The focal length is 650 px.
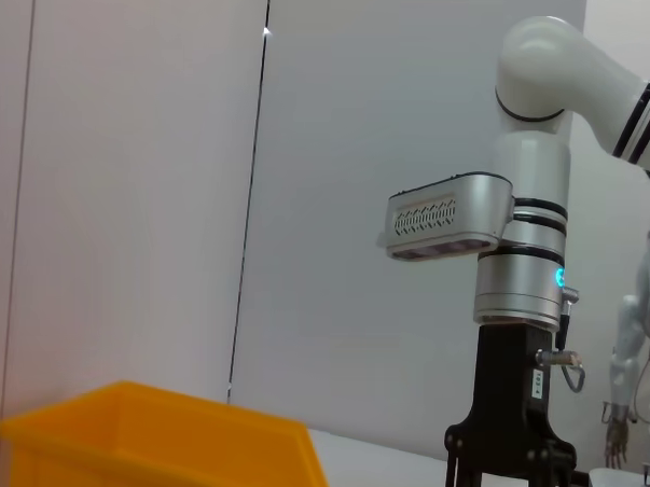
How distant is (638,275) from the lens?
7.117ft

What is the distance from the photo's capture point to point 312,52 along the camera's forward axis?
86.4 centimetres

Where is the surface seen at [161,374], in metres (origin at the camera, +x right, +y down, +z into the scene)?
(-0.184, 0.147, 0.739)

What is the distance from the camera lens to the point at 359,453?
2.622 feet

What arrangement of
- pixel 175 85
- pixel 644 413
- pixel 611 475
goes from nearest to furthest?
pixel 175 85 < pixel 644 413 < pixel 611 475

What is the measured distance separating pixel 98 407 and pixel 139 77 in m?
0.312

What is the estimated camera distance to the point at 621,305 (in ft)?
7.276

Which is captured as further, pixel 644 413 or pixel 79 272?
pixel 644 413

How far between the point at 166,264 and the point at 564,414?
2.191 m

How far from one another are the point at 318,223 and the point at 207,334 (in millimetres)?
203

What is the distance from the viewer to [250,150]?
883mm

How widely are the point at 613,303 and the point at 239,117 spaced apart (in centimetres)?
203.4

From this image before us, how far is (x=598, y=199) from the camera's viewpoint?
2467 mm

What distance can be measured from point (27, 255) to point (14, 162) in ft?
0.251

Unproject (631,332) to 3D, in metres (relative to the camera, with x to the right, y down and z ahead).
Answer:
(1.002, 0.292, 2.175)

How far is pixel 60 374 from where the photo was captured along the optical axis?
0.586 metres

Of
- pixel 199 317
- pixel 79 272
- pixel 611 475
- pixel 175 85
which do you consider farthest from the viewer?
pixel 611 475

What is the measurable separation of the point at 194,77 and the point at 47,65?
8.67 inches

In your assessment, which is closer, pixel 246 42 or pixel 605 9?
pixel 246 42

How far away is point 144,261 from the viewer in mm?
684

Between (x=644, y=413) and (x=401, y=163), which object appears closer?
(x=401, y=163)

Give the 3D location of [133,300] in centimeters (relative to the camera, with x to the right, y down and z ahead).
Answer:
(-19.6, 5.8, 67.3)

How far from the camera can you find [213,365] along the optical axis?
0.855m
